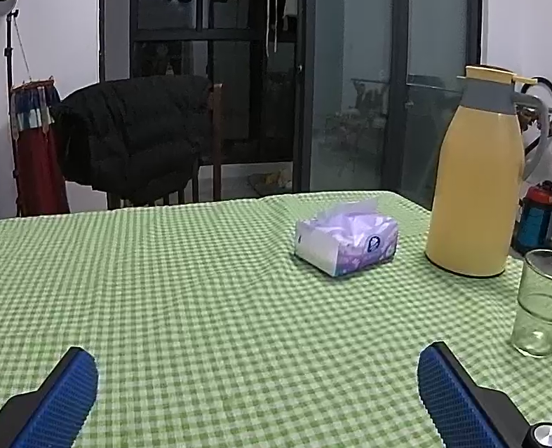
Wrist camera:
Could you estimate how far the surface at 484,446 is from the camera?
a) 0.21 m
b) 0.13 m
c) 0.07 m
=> c
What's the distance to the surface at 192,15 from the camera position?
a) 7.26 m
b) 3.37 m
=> b
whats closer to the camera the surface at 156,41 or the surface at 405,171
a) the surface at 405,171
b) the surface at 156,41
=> a
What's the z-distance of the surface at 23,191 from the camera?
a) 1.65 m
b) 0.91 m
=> a
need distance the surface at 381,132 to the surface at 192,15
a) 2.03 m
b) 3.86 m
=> a
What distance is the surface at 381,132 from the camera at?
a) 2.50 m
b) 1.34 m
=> a
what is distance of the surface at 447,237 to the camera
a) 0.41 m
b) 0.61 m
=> b
